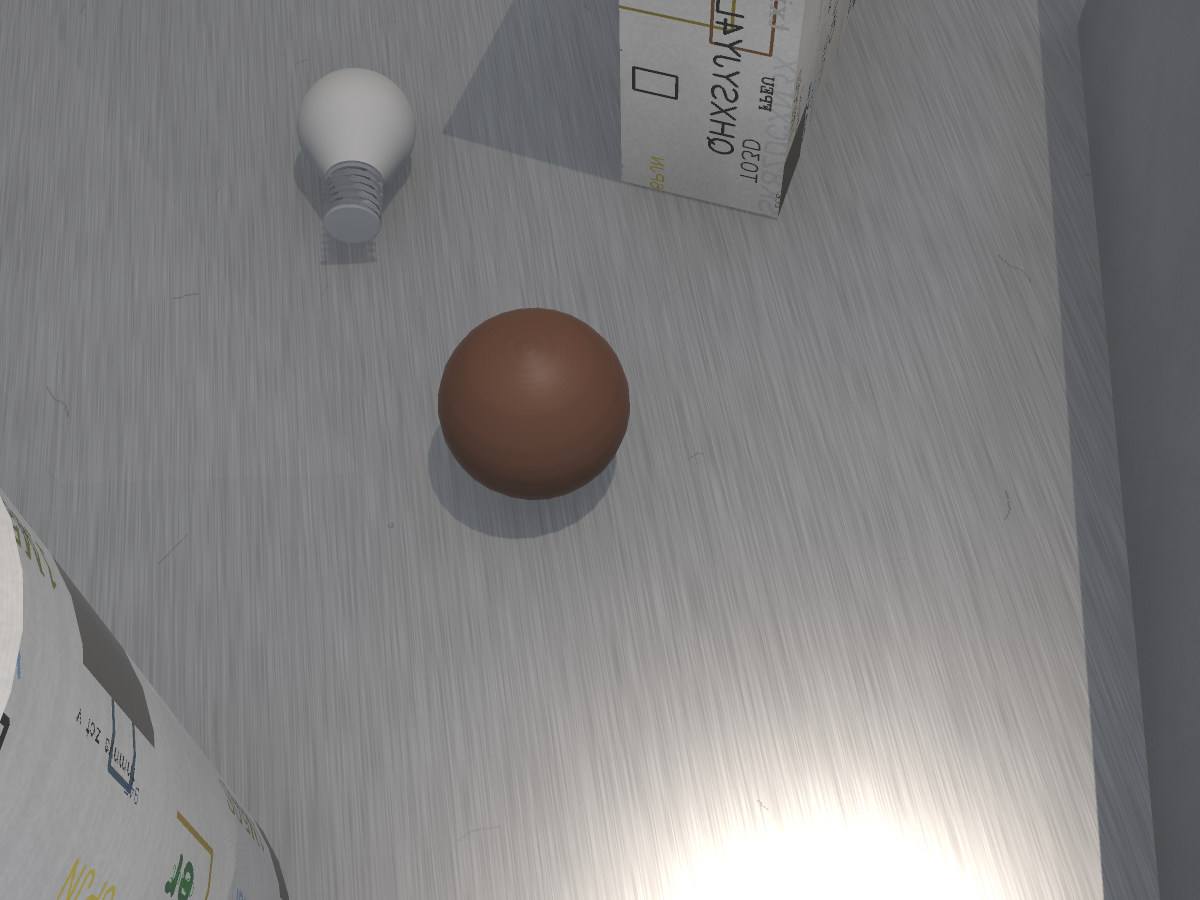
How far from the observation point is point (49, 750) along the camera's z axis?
5.04 inches

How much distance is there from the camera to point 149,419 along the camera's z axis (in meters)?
0.276

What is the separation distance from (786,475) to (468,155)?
0.105 metres

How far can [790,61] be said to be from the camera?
262mm

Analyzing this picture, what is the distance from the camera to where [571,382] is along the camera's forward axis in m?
0.240

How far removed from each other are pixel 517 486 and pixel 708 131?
0.287ft

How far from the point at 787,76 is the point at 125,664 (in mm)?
168

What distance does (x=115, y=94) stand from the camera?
0.324 metres

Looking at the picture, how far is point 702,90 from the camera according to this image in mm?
275

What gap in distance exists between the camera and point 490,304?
0.949ft

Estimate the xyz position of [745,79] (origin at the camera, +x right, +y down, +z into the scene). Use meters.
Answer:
(0.028, -0.071, 0.269)

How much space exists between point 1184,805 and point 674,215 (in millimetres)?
153

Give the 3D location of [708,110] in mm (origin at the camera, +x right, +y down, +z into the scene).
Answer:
(21, -67, 279)

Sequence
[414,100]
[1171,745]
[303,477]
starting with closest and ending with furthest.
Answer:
1. [1171,745]
2. [303,477]
3. [414,100]

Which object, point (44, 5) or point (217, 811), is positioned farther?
point (44, 5)

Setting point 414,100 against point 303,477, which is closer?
point 303,477

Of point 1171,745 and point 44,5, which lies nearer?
point 1171,745

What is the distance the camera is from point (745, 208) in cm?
29.9

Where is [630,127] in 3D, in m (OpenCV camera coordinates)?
(0.006, -0.066, 0.290)

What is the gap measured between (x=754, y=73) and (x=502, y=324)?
0.071m

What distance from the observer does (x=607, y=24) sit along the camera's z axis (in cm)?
33.2

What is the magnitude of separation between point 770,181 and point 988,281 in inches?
1.93

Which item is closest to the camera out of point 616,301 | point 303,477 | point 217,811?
point 217,811
